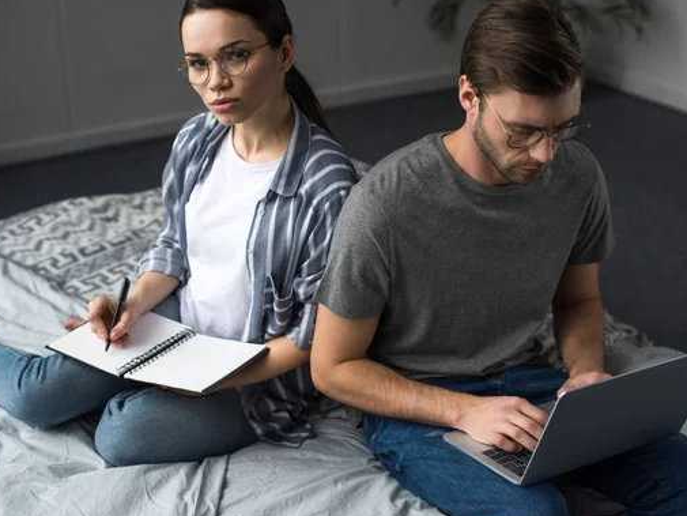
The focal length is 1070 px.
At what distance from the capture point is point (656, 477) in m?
1.56

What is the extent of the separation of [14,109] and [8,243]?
1.33 metres

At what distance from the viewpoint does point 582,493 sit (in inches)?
67.4

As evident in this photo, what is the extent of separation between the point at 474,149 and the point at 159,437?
2.16ft

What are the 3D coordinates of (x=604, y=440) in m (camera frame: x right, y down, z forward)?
(0.36, 0.25, 1.48)

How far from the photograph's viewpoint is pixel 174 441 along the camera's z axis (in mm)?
1673

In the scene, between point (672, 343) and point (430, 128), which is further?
point (430, 128)

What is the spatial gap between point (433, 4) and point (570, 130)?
10.3ft

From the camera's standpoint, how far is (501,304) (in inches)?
65.8

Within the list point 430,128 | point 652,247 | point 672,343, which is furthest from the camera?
point 430,128

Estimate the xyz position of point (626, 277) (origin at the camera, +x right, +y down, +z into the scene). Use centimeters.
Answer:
(80, 5, 301)

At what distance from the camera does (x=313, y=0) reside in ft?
13.8

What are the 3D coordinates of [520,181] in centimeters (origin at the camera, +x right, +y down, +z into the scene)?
(26, -11, 155)

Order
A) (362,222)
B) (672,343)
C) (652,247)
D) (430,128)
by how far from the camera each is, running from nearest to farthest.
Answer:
(362,222), (672,343), (652,247), (430,128)

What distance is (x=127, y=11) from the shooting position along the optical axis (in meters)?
3.78

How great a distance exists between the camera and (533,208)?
1633mm

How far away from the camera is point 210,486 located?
1.64m

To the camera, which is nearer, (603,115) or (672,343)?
(672,343)

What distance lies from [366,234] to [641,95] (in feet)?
10.7

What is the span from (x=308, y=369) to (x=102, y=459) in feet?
1.20

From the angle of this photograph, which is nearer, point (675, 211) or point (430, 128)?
point (675, 211)

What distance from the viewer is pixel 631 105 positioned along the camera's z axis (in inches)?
173

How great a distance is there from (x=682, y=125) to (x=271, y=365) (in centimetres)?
294
